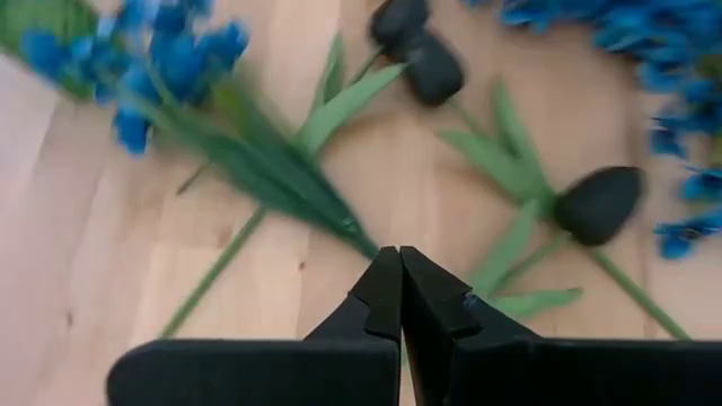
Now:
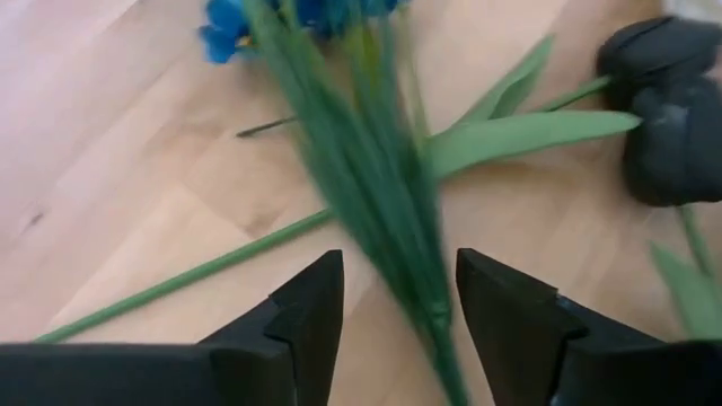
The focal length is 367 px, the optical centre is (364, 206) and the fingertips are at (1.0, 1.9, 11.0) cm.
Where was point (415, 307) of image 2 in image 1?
[335, 228]
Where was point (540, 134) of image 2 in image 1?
[357, 97]
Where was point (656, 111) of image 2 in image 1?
[406, 57]
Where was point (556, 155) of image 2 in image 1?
[377, 101]
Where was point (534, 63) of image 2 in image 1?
[336, 54]
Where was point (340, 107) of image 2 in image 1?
[234, 142]
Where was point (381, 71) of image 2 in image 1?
[246, 108]
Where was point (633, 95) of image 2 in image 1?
[396, 50]
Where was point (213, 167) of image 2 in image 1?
[172, 222]
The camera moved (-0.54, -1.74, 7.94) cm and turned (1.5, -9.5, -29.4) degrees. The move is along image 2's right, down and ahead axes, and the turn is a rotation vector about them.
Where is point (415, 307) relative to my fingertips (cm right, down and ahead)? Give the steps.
Match in image 1: (335, 228)
Lens distortion: small
With the camera's turn undone = (335, 228) rotated by (-1.5, 9.5, 29.4) degrees = (384, 235)
Shift in y = 235 - 307 = -72 px
Pixels from centre = 235 - 206 = 29 px
Depth = (focal length · move down - pixels from centre · move ahead) / shift = (367 · (-1.74) - 29 · 7.94) / (-72) = (-638.58 - 230.26) / (-72) = -868.84 / (-72) = 12.1 cm
Right of the camera = (x - centre x) · depth / focal length = (415 - 364) · 12.1 / 367 = 1.7 cm
Down from the camera = (y - centre y) · depth / focal length = (307 - 206) · 12.1 / 367 = 3.3 cm
From the fingertips = (right, down, depth) - fingertips = (1.7, 3.3, 12.1) - (1.0, 1.9, 11.0) = (0.7, 1.4, 1.1) cm
Between the fingers? maybe
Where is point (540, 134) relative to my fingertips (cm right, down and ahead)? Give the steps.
Match in image 1: (357, 97)
Lens distortion: small
With the camera's turn undone = (357, 97) rotated by (-1.5, 9.5, 29.4) degrees = (469, 131)
Shift in x = 469 - 540 = -71 px
Pixels from centre = 469 - 364 = 105 px
Depth = (focal length · move right - pixels from centre · move ahead) / shift = (367 · (-0.54) - 105 · 7.94) / (-71) = (-198.18 - 833.7) / (-71) = -1031.88 / (-71) = 14.5 cm
Right of the camera ≈ 7.1 cm
Down from the camera ≈ -2.9 cm
From the fingertips = (right, down, depth) - fingertips = (7.1, -2.9, 14.5) - (1.0, 1.9, 11.0) = (6.1, -4.8, 3.5) cm
Between the fingers? no
